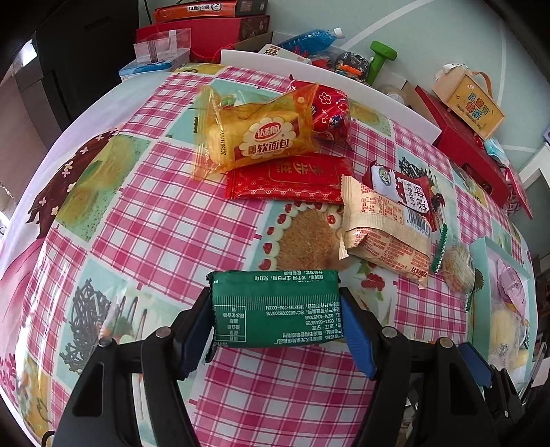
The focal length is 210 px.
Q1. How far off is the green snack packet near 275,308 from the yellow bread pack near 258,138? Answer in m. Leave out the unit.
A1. 0.106

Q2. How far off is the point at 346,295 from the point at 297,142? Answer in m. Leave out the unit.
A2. 0.114

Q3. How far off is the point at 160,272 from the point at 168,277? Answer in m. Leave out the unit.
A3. 0.008

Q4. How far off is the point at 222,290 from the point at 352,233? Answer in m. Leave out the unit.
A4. 0.090

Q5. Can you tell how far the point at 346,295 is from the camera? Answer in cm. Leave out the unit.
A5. 10.6

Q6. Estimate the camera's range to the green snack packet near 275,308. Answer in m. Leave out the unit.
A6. 0.102

